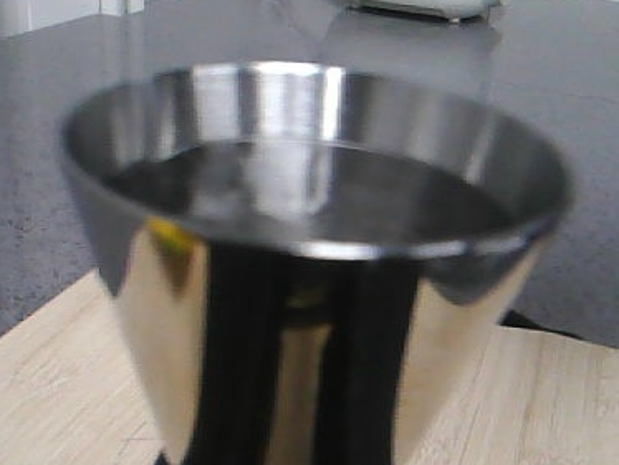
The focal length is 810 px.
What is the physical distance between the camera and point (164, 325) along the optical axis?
67 mm

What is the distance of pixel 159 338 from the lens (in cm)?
6.9

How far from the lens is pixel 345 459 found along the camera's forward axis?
73 mm

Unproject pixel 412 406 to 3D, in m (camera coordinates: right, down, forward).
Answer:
(0.009, 0.016, 0.073)

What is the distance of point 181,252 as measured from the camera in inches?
2.39

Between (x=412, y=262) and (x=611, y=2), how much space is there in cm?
126.2

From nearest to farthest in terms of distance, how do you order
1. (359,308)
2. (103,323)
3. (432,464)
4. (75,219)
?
(359,308) → (432,464) → (103,323) → (75,219)

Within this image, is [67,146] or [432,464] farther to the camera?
[432,464]

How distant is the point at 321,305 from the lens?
0.060 m

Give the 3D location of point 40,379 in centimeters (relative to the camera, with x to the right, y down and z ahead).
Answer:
(-8.9, 4.9, 26.6)

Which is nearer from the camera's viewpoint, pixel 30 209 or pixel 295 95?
pixel 295 95

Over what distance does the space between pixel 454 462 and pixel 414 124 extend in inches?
6.62

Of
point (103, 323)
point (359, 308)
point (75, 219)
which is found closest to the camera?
point (359, 308)

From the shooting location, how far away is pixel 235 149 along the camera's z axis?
10.4 cm

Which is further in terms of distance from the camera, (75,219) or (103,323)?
(75,219)

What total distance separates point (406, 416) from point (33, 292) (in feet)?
1.000

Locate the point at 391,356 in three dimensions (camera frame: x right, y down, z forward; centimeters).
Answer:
(0.7, 1.0, 6.6)

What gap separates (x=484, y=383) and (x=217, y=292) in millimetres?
244

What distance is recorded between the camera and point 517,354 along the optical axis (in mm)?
309

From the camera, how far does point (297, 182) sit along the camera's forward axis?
103mm

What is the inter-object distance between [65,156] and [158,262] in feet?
0.065

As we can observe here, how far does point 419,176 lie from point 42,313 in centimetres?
23.1

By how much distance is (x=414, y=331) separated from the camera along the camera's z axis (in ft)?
0.213
